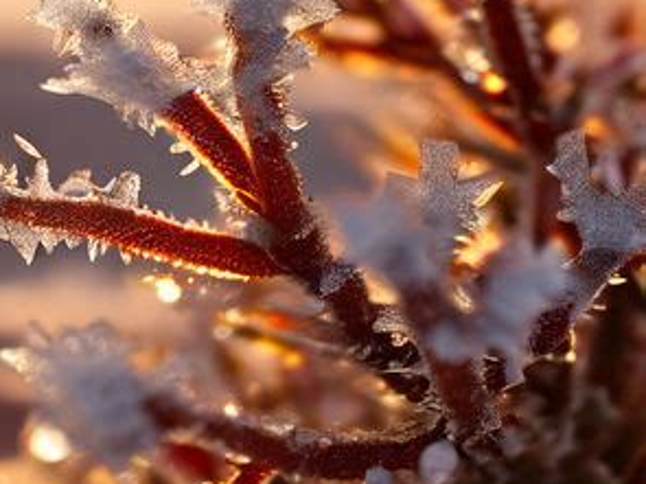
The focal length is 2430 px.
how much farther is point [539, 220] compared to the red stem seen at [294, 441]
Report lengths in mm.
About 74 mm.
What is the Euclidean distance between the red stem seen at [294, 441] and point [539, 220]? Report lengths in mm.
roughly 86 mm
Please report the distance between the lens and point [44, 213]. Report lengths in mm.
282 mm or so.
